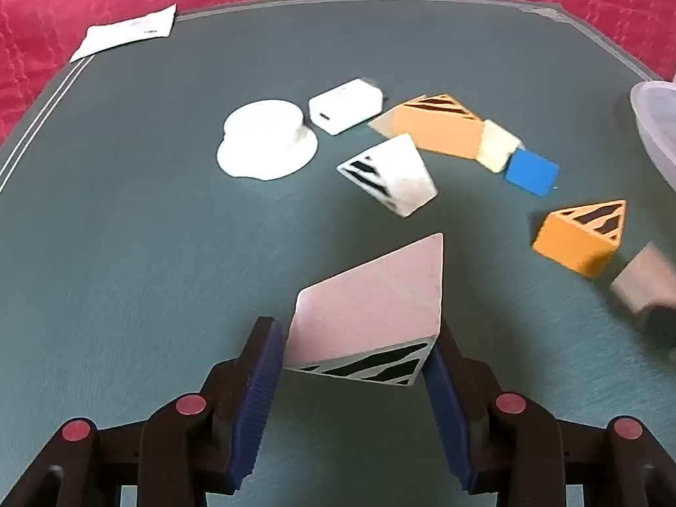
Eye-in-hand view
1. Sliding the paper slip toward the cream block located at (498, 147)? Push it right or left, as the camera sees it?
right
2. If a tape measure were stretched from the cream block located at (498, 147) to the paper slip, which way would it unroll in the image, left or right?
left
3. If an editor dragged the two together until they overlapped, respecting occlusion by depth, which of the paper slip or the cream block located at (498, 147) would stay fully visible?
the cream block
